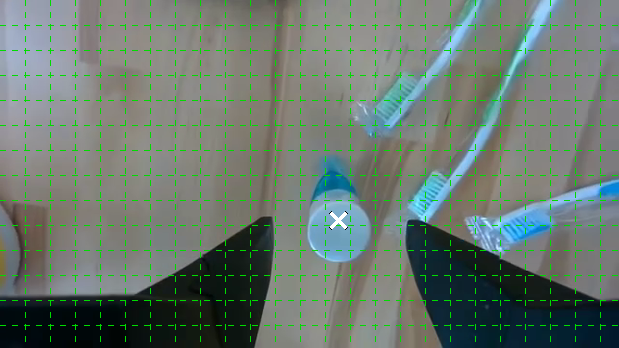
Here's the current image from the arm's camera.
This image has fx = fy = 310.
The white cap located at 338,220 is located 2.1 cm from the end effector's fingertips.
